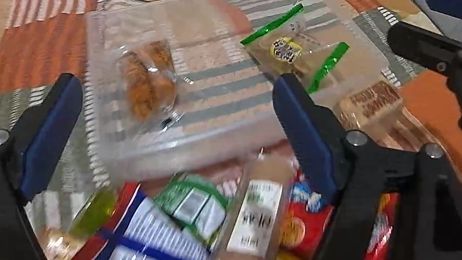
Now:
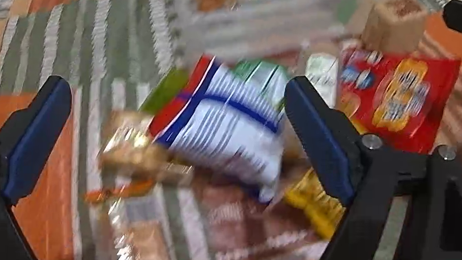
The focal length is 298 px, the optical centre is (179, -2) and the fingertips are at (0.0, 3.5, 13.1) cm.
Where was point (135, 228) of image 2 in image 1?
out of view
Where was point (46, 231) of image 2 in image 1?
out of view
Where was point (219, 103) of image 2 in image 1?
[134, 251]
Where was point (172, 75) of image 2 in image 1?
[101, 195]
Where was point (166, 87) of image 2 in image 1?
[93, 212]
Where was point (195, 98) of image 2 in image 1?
[113, 240]
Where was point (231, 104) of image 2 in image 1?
[148, 253]
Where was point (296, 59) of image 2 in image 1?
[240, 174]
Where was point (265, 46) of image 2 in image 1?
[205, 157]
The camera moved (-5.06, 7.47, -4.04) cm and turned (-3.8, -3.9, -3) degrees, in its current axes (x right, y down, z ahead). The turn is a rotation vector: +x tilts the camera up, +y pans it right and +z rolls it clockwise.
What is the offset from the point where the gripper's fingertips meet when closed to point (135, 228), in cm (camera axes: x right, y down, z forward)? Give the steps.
In image 1: out of view, so can't triangulate
Depth ≈ 15.5 cm
Right of the camera ≈ -2.9 cm
Down from the camera ≈ 15.5 cm
From the fingertips = (right, down, depth) − fingertips = (-2.9, 15.5, 15.5) − (0.0, 3.5, 13.1) = (-2.9, 12.0, 2.4) cm
Between the fingers? no
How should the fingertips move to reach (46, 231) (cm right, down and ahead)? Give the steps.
In image 1: out of view, so can't triangulate
Depth ≈ 16.1 cm
Right of the camera ≈ -10.3 cm
Down from the camera ≈ 18.1 cm
From the fingertips = (right, down, depth) − fingertips = (-10.3, 18.1, 16.1) − (0.0, 3.5, 13.1) = (-10.3, 14.6, 3.0) cm
Between the fingers? no
